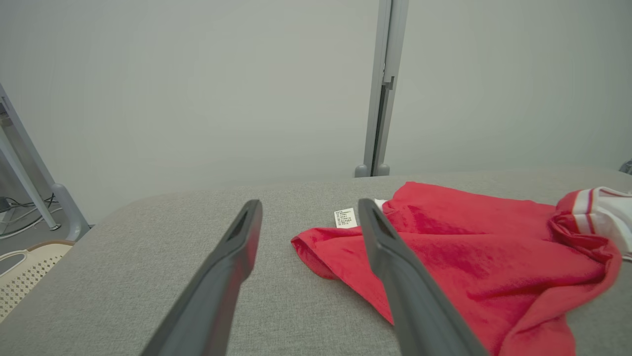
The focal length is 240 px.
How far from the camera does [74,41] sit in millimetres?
545

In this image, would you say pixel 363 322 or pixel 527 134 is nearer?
pixel 363 322

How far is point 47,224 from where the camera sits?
940 millimetres

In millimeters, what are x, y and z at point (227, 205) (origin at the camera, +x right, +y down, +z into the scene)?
(-143, 26, 392)

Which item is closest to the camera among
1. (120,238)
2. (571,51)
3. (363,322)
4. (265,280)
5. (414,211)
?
(363,322)

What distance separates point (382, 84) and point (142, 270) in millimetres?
688

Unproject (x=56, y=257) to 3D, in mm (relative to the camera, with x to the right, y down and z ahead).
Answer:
(-725, 189, 642)

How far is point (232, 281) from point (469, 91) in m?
0.845

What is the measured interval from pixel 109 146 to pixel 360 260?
2.632ft

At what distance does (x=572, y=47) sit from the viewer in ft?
2.116

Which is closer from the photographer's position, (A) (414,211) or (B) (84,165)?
(A) (414,211)

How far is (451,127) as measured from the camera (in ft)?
2.469

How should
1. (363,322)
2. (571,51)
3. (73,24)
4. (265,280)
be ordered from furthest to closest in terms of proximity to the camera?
1. (571,51)
2. (73,24)
3. (265,280)
4. (363,322)

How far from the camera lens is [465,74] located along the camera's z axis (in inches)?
26.37

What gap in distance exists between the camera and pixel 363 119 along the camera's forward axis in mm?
720

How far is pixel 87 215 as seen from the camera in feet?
2.626

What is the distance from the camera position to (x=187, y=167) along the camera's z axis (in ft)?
2.448

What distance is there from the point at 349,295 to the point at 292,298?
56mm

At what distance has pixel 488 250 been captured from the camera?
9.23 inches

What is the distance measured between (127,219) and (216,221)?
16.0 centimetres

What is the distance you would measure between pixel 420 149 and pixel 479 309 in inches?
25.80

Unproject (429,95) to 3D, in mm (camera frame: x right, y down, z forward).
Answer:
(328, -271, 695)

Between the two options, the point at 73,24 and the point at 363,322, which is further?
the point at 73,24
